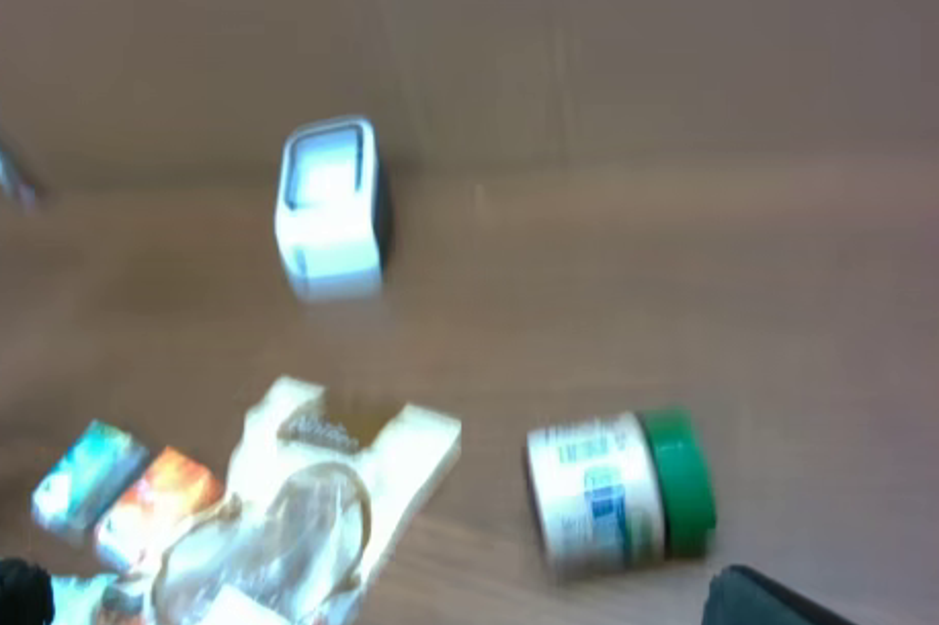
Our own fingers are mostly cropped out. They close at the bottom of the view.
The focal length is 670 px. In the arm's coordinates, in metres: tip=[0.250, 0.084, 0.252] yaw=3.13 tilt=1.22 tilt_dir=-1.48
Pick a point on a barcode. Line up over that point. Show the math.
Barcode: pixel (585, 449)
Where the gripper would land: below the image
Offset right in the image ≈ 0.043 m
Offset up in the image ≈ 0.157 m
Image right, in the arm's axes = (cos(yaw), sin(yaw)) = (cos(3.13), sin(3.13)) = (-1.000, 0.012)
Image up, in the arm's axes = (-sin(yaw), cos(yaw)) = (-0.012, -1.000)
Move = offset right · image right + offset up · image up = 0.043 · (-1.000, 0.012) + 0.157 · (-0.012, -1.000) = (-0.045, -0.156) m
Target = tip + move = (0.250, 0.084) + (-0.045, -0.156) = (0.205, -0.072) m
Distance to move = √((-0.045)² + (-0.156)²) = 0.162 m
Lined up already (within 0.02 m)? 0.162 ≥ 0.02, so no
